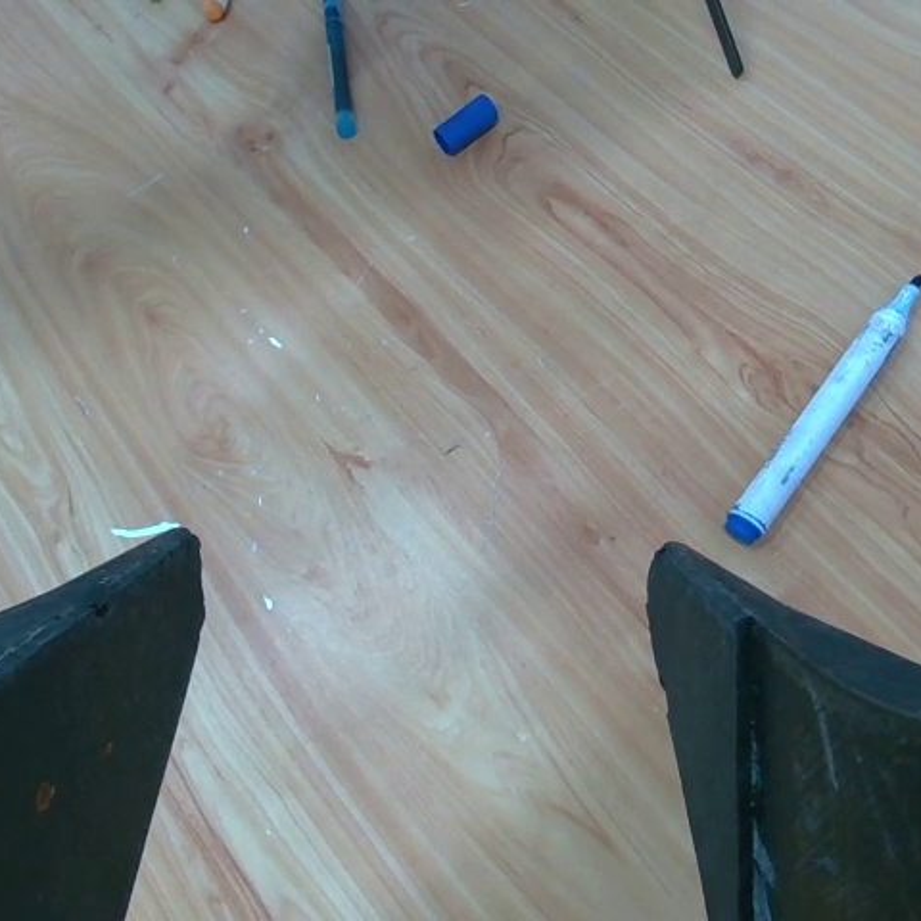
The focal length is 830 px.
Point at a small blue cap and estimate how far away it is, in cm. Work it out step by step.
Location: (472, 119)
Edge pixels: (440, 145), (494, 104)
Apparent size = sqrt((494 - 440)^2 + (145 - 104)^2) = 68 px
Actual size: about 3.4 cm
Distance = focal length * actual size / apparent size = 830 * 3.4 / 68 = 41.5 cm
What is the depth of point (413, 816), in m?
0.32
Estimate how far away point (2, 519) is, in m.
0.39
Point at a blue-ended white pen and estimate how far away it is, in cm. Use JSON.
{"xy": [789, 465], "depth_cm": 32.1}
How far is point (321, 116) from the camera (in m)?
0.44
